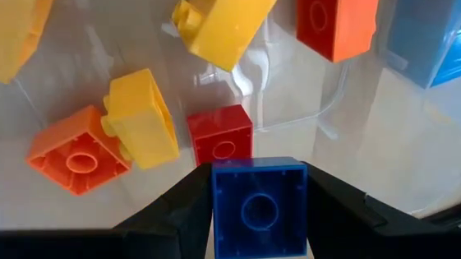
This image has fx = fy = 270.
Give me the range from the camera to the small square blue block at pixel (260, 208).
92mm
